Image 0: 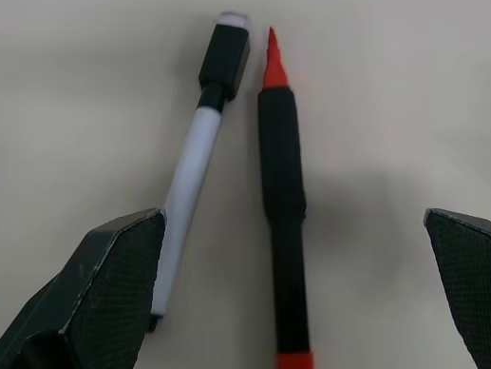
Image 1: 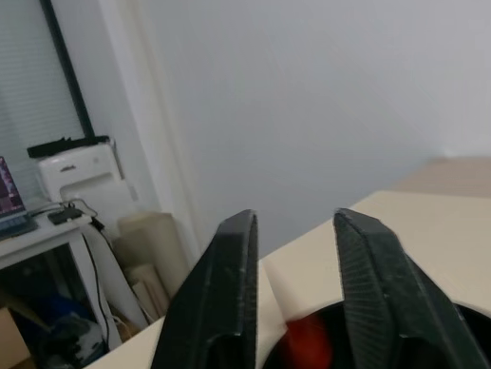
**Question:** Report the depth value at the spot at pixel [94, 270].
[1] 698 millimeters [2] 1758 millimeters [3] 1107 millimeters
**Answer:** 3

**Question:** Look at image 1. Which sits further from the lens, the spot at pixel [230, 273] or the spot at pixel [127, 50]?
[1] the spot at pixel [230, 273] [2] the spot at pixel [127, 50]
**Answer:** 2

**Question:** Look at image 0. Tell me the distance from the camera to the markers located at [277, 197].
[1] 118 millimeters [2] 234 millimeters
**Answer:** 1

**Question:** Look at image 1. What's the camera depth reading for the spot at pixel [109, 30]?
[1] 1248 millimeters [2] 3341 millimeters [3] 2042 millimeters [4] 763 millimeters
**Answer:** 1

